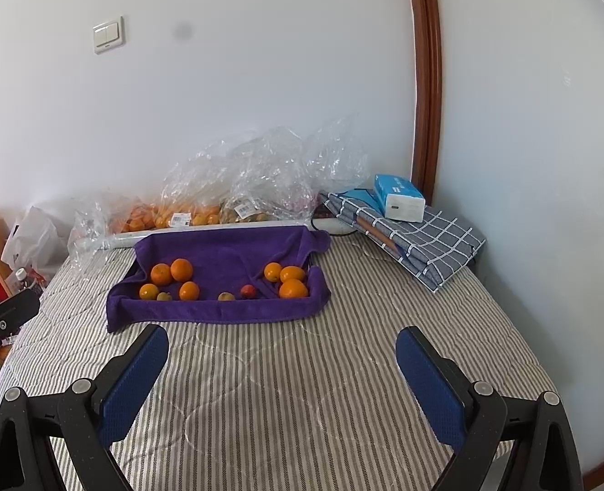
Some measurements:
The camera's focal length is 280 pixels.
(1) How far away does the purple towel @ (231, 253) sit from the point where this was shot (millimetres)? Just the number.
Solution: 520
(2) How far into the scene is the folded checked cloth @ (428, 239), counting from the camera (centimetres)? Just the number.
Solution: 52.3
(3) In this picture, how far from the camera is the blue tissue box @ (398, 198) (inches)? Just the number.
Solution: 21.4
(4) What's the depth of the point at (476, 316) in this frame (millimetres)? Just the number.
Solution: 381
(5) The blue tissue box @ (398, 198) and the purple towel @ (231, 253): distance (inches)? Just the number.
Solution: 13.7
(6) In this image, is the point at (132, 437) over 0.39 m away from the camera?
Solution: No.
